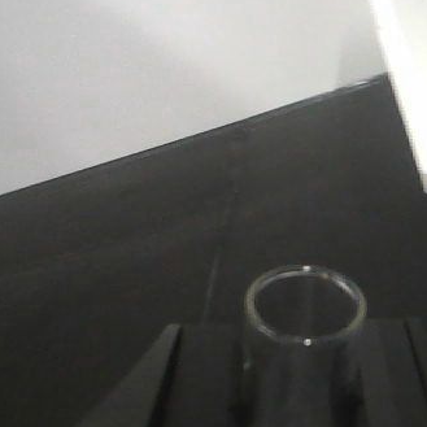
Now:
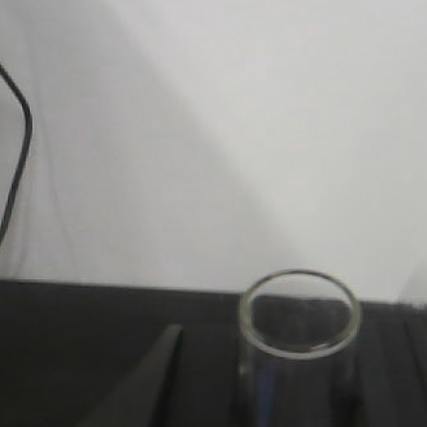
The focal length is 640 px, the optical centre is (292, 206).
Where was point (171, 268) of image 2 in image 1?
[84, 142]
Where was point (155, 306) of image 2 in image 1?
[81, 188]
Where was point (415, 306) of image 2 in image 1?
[356, 84]
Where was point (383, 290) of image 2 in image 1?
[318, 78]
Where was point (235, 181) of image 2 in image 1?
[106, 12]
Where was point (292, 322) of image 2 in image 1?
on the gripper
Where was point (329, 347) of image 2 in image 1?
moved
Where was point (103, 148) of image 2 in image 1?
out of view
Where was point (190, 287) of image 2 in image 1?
[113, 156]
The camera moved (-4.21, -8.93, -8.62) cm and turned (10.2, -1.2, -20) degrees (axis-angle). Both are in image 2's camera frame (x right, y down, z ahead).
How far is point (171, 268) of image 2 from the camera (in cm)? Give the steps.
In image 1: (84, 142)
Lens distortion: small
Without the rotation = (84, 142) rotated by (-10.2, 1.2, 20) degrees = (115, 190)
Shift in y = 190 - 268 = -78 px
Pixels from centre = 190 - 206 = -16 px
Depth = (focal length · move down - pixels from centre · move ahead) / shift = (640 · (-8.93) - (-16) · (-8.62)) / (-78) = (-5715.2 - 137.92) / (-78) = -5853.12 / (-78) = 75.0 cm
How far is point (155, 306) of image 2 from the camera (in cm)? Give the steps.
In image 1: (81, 188)
Lens distortion: small
Without the rotation = (81, 188) rotated by (-10.2, 1.2, 20) degrees = (94, 231)
Shift in y = 231 - 306 = -75 px
Pixels from centre = 231 - 206 = 25 px
Depth = (focal length · move down - pixels from centre · move ahead) / shift = (640 · (-8.93) - 25 · (-8.62)) / (-75) = (-5715.2 - (-215.5)) / (-75) = -5499.7 / (-75) = 73.3 cm
